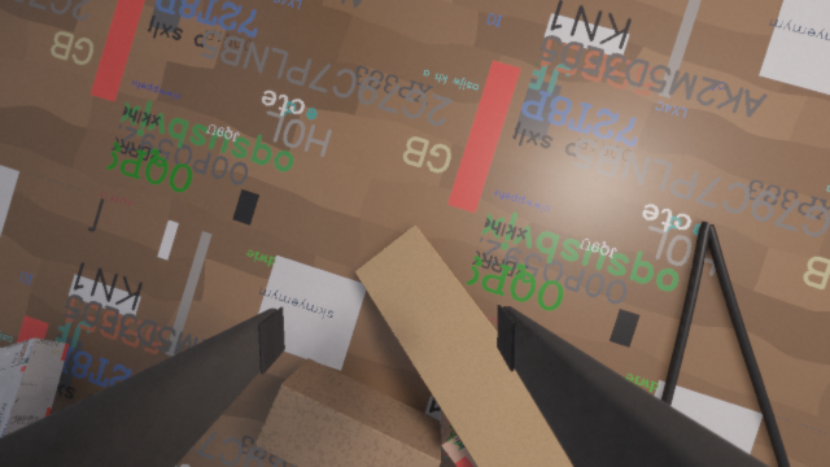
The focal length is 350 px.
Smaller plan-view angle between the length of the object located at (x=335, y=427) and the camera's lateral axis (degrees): 24
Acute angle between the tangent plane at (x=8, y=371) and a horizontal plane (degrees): 29
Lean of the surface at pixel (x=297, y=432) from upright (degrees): 90
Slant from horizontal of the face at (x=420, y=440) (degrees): 90
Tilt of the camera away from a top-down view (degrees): 3
